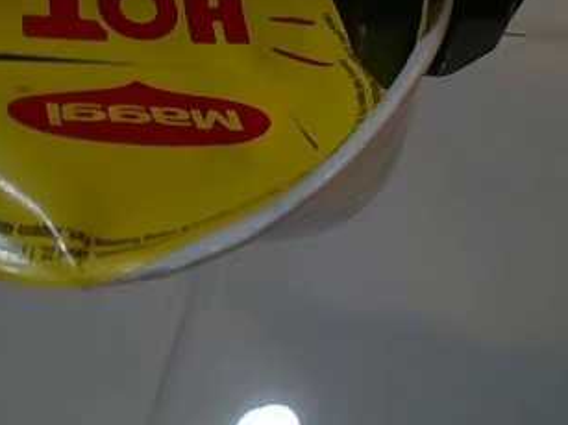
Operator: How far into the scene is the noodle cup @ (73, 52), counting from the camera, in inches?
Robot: about 4.5in
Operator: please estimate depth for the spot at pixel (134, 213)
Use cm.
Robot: about 9.8cm
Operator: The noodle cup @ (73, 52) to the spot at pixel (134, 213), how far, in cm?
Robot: about 3.2cm
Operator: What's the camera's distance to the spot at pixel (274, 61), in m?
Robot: about 0.127m
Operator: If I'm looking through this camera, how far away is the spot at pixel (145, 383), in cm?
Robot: about 67.1cm
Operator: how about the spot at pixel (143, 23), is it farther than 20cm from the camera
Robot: no
